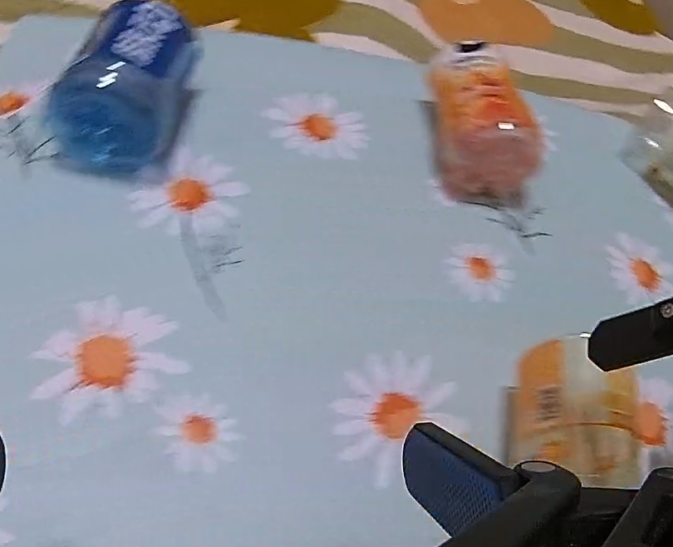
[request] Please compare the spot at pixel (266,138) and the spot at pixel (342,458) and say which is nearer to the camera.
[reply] The spot at pixel (342,458).
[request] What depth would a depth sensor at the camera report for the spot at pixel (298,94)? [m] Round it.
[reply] 0.38 m.
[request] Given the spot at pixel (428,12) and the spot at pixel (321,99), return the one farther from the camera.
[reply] The spot at pixel (428,12).
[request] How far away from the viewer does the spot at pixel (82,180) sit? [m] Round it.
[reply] 0.31 m.
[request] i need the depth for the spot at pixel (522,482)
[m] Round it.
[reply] 0.10 m.
